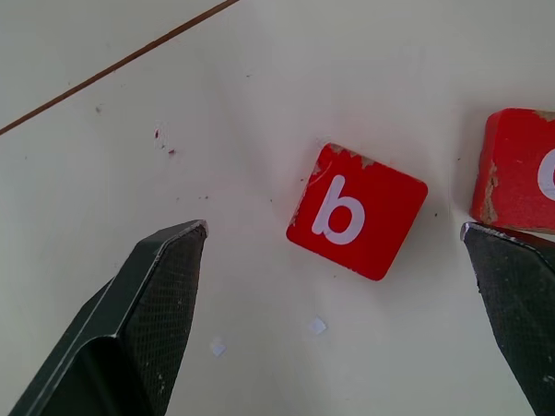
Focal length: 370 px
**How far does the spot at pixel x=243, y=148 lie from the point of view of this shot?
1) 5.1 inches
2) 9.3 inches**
1

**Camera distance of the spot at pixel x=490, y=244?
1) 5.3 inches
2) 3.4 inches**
2

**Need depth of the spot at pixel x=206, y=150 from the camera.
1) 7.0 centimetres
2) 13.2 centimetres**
2

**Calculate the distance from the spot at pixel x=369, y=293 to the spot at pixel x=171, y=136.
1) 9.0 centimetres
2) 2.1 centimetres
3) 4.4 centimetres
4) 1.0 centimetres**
1

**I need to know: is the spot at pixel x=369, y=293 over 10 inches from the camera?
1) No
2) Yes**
1

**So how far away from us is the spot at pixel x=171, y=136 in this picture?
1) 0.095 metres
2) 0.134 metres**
2

